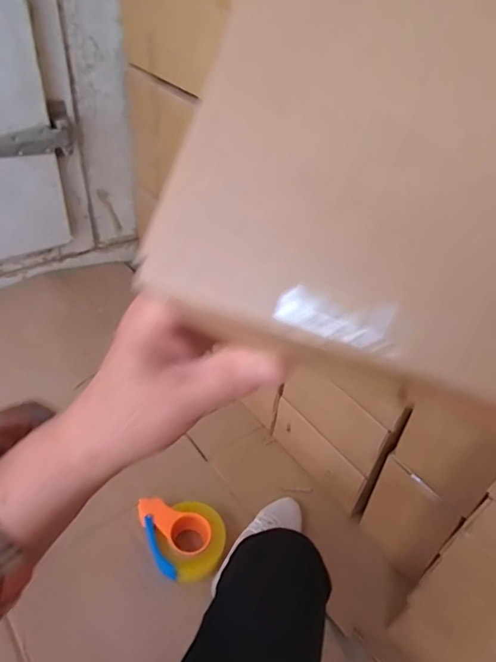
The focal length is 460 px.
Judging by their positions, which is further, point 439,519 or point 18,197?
point 18,197

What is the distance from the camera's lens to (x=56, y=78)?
123.0cm

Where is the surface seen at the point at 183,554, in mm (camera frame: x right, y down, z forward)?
(-120, 418, 860)

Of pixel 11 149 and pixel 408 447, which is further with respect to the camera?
pixel 11 149

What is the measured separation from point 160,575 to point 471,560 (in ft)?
1.770

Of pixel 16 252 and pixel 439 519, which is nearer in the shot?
pixel 439 519

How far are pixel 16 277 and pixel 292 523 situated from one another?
1100 millimetres

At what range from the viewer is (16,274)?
142.4 cm

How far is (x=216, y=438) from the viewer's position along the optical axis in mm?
1098

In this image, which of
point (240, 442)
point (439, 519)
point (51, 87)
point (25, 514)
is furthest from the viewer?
point (51, 87)

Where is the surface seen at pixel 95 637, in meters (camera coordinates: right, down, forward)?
(-0.262, 0.524, 0.788)

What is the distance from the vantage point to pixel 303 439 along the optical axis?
1037mm

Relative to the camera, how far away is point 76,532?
2.864ft

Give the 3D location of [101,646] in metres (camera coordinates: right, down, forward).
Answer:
(-0.249, 0.535, 0.780)

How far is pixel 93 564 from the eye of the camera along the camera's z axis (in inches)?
33.46

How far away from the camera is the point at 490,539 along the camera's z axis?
549 mm

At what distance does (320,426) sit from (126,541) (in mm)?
456

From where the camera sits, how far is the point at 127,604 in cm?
81.9

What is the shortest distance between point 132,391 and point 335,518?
0.895 meters

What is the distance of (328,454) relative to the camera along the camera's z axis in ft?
3.313

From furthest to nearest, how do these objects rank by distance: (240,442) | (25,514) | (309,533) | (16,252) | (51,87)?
(16,252), (51,87), (240,442), (309,533), (25,514)

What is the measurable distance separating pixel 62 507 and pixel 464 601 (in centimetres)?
60.0

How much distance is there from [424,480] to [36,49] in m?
1.314
